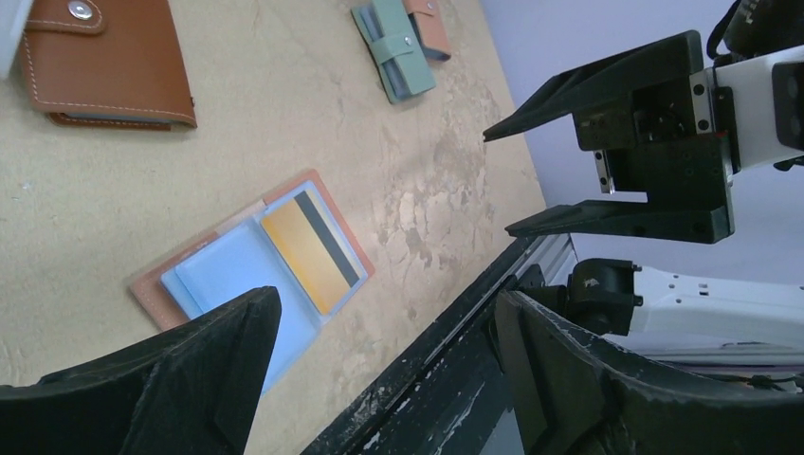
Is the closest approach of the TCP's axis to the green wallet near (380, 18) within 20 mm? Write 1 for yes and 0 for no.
0
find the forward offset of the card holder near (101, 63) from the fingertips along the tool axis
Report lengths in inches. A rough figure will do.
5 in.
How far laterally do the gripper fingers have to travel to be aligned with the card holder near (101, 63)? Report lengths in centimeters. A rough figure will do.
16 cm left.
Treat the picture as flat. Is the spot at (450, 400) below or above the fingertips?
Below.
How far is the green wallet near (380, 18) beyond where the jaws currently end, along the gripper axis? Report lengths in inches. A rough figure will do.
14 in.
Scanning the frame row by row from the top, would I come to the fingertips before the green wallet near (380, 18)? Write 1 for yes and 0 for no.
0.
